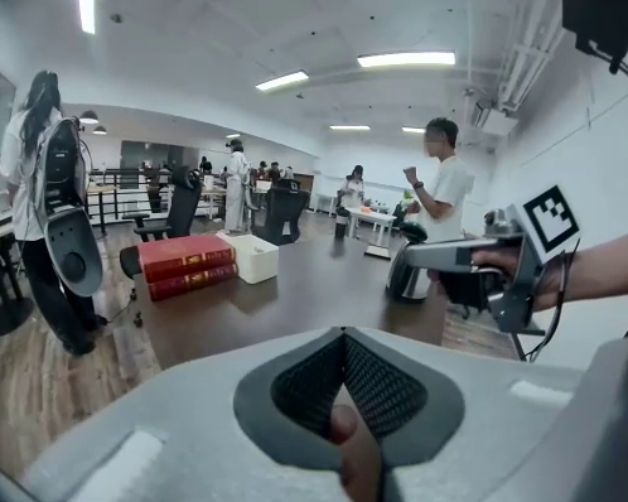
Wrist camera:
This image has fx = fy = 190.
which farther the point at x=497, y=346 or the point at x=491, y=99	point at x=491, y=99
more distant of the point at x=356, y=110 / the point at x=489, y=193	point at x=356, y=110
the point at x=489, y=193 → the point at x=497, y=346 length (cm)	432
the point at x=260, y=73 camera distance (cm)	319
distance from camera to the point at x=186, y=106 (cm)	281
